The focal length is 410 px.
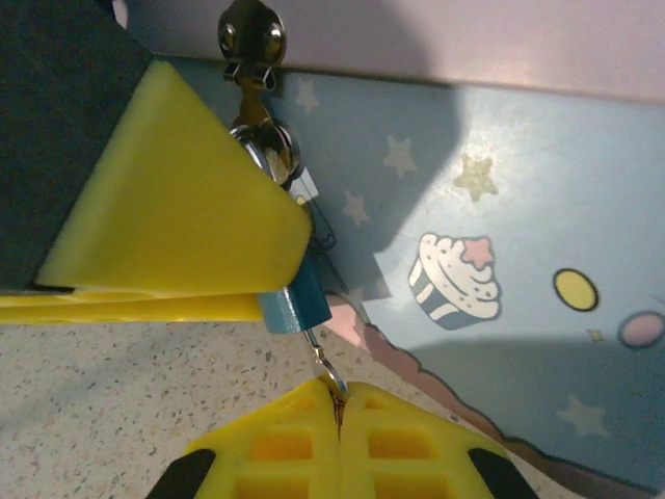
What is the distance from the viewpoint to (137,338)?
213 millimetres

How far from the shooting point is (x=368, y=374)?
0.160m

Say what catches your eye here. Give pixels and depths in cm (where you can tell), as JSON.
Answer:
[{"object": "small blue padlock", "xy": [296, 304], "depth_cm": 8.0}, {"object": "key", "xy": [324, 366]}]

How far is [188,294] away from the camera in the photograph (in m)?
0.061

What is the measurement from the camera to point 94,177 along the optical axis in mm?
50

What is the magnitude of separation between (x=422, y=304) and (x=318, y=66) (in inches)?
1.81

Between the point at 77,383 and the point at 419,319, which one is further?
the point at 77,383

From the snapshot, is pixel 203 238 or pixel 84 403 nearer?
pixel 203 238

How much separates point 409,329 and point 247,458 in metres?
0.038

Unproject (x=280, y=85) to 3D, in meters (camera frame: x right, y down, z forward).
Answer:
(-0.011, -0.033, 0.079)

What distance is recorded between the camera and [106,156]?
0.051 m

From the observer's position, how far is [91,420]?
0.189 m

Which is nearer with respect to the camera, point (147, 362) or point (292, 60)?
point (292, 60)

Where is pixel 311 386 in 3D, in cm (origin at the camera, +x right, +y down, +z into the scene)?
(-0.5, 2.9, 8.8)

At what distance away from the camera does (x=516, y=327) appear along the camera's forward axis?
0.208ft

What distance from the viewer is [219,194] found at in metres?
0.062

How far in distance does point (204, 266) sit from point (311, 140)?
0.111ft

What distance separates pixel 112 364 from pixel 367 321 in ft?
0.569
